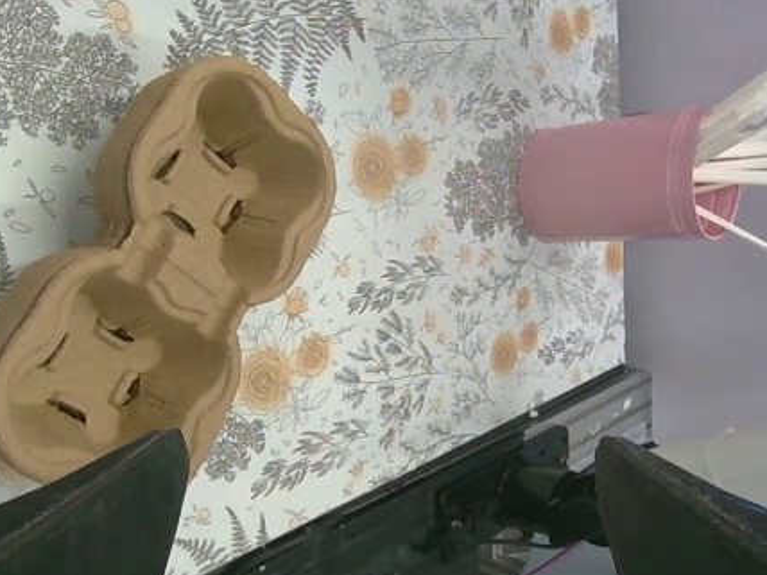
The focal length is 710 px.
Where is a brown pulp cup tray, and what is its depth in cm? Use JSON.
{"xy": [108, 348], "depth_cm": 34.2}
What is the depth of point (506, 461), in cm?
64.3
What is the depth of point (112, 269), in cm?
29.9
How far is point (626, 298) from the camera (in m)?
0.840
